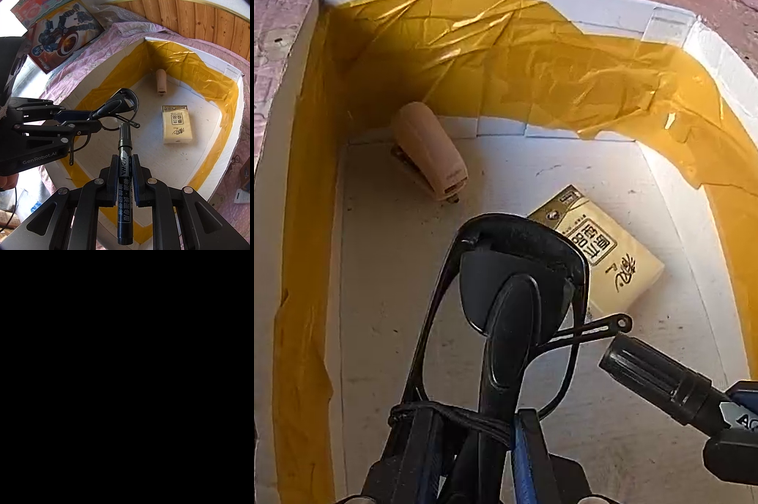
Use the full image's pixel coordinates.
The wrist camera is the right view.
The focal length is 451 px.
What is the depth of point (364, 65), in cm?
22.8
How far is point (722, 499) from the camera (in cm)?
20.5
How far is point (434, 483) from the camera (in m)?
0.10
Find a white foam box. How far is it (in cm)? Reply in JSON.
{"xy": [271, 219], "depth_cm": 13.8}
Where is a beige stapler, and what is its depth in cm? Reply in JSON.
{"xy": [430, 154], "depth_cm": 25.1}
